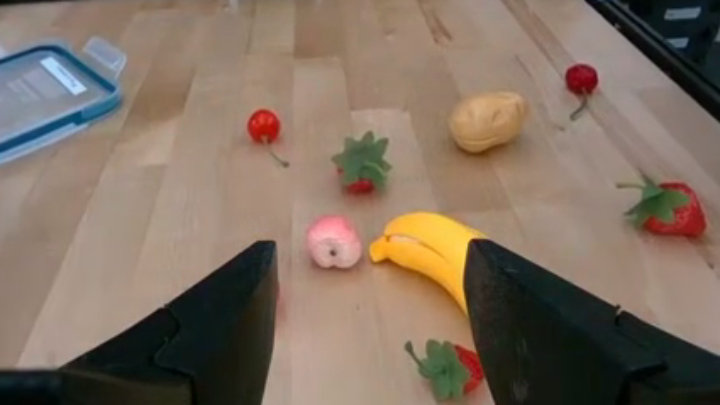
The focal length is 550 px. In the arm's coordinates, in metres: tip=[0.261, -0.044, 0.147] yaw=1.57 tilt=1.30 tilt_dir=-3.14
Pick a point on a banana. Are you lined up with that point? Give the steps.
Banana: pixel (424, 243)
Where the gripper would land if lowered straight down: below the picture
Offset right in the picture ≈ 0.041 m
Offset up in the picture ≈ 0.141 m
Picture right, in the arm's axes = (cos(yaw), sin(yaw)) = (cos(1.57), sin(1.57)) = (0.001, 1.000)
Picture up, in the arm's axes = (-sin(yaw), cos(yaw)) = (-1.000, 0.001)
Move = offset right × picture right + offset up × picture up = 0.041 × (0.001, 1.000) + 0.141 × (-1.000, 0.001) = (-0.141, 0.041) m
New position = tip + move = (0.261, -0.044) + (-0.141, 0.041) = (0.120, -0.003) m
Distance to move = √((-0.141)² + 0.041²) = 0.147 m
Lined up (within 0.02 m)? 0.147 ≥ 0.02, so no
